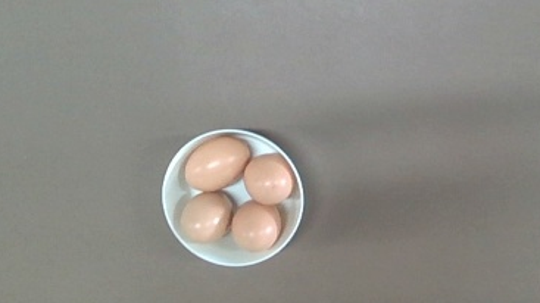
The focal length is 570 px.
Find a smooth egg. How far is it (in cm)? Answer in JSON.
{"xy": [258, 224], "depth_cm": 47.9}
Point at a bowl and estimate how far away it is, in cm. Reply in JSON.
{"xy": [224, 253], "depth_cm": 49.0}
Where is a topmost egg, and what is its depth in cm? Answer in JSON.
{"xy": [215, 165], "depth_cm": 48.0}
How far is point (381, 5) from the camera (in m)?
0.493
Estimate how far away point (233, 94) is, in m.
0.508
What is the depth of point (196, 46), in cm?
50.1
